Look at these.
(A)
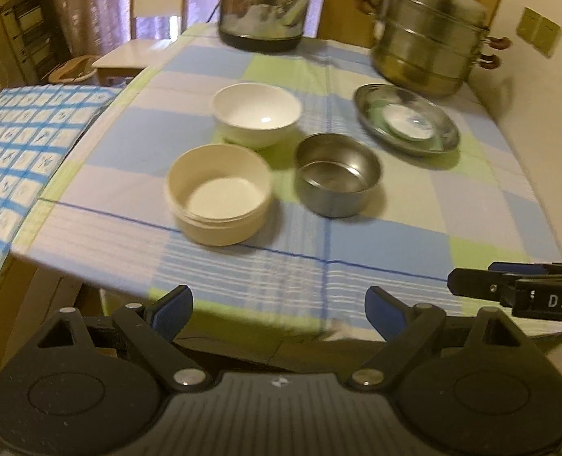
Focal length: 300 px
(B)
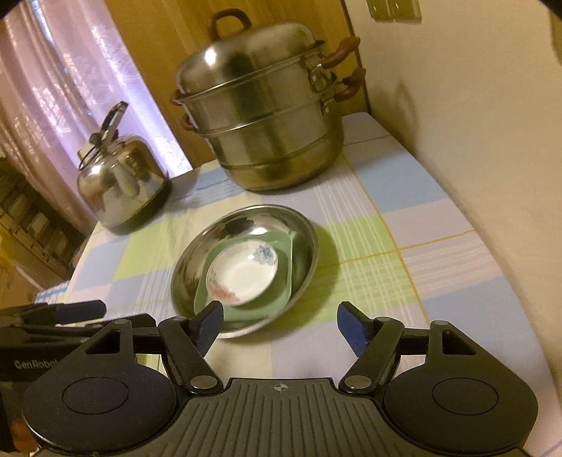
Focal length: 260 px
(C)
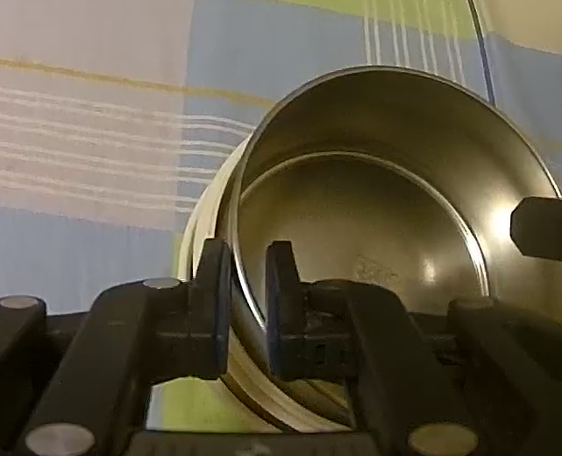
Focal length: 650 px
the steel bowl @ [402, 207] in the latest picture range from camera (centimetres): 22.7
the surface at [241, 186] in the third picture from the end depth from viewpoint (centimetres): 37.4
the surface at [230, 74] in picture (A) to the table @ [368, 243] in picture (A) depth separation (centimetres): 19.7
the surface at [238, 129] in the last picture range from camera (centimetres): 31.0
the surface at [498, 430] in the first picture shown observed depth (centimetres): 3.7
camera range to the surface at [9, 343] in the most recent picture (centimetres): 8.5
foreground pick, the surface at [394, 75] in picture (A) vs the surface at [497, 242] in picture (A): surface at [497, 242] in picture (A)
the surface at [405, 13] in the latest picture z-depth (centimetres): 37.0
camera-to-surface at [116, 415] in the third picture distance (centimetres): 7.1
